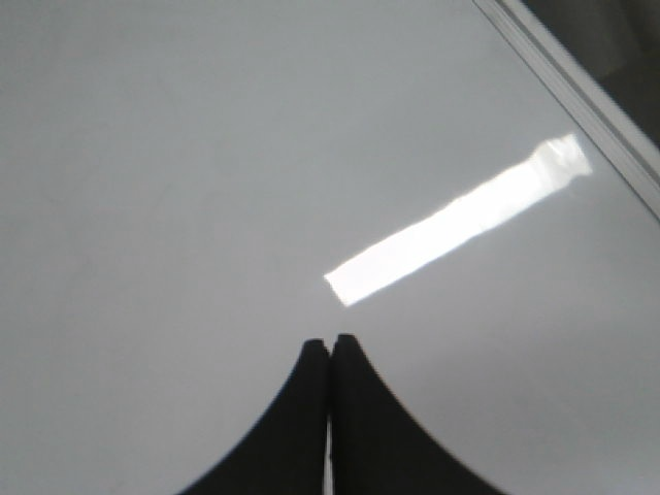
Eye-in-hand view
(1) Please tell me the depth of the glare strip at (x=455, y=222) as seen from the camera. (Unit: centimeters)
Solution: 27.5
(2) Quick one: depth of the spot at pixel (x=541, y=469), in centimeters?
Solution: 22.4
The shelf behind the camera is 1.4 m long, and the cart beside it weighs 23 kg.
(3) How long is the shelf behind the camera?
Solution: 1.4 m
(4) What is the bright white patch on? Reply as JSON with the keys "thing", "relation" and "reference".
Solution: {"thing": "bright white patch", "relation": "on", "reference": "pale grey surface"}
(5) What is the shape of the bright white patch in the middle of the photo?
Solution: A long, slanted rectangle
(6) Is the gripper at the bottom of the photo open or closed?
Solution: The gripper is closed, or very nearly so.
